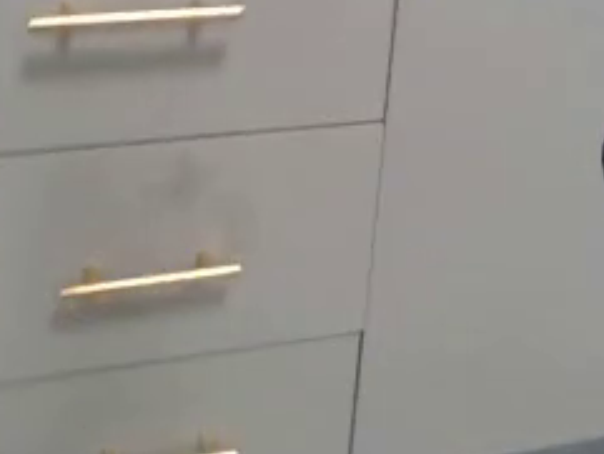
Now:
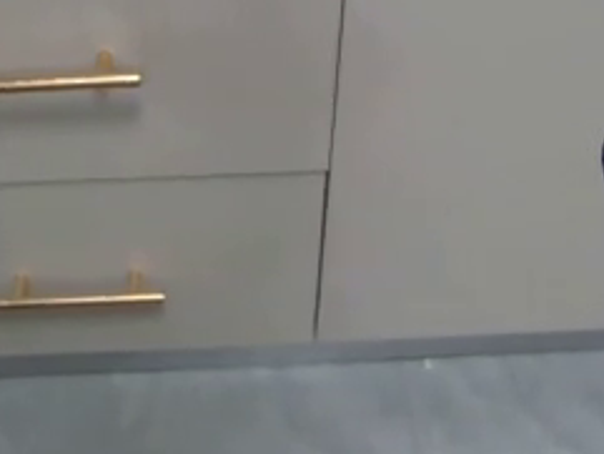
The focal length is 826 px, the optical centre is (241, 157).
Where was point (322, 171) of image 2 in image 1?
[357, 332]
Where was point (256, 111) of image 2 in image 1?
[313, 288]
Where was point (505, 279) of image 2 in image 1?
[493, 411]
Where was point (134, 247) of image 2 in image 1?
[205, 415]
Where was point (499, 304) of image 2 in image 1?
[489, 434]
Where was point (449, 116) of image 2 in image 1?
[451, 278]
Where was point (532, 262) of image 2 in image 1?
[512, 392]
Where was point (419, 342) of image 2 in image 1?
out of view
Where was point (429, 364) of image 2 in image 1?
out of view
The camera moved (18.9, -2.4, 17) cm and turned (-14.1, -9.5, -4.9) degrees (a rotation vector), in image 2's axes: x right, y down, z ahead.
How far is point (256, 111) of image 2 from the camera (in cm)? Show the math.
In image 1: (313, 288)
Lens distortion: small
Without the rotation = (313, 288) rotated by (14.1, 9.5, 4.9) degrees = (450, 96)
Parallax in x = 450 − 256 = 194 px
Pixels from centre = 450 − 241 = 209 px
Depth = (focal length × move right − pixels from centre × move ahead) / parallax = (826 × 18.9 − 209 × 17) / 194 = (15611.4 − 3553) / 194 = 12058.4 / 194 = 62.2 cm
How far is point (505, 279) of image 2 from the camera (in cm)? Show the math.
In image 1: (493, 411)
Lens distortion: small
Without the rotation = (493, 411) rotated by (14.1, 9.5, 4.9) degrees = (621, 236)
Parallax in x = 621 − 505 = 116 px
Pixels from centre = 621 − 241 = 380 px
Depth = (focal length × move right − pixels from centre × move ahead) / parallax = (826 × 18.9 − 380 × 17) / 116 = (15611.4 − 6460) / 116 = 9151.4 / 116 = 78.9 cm
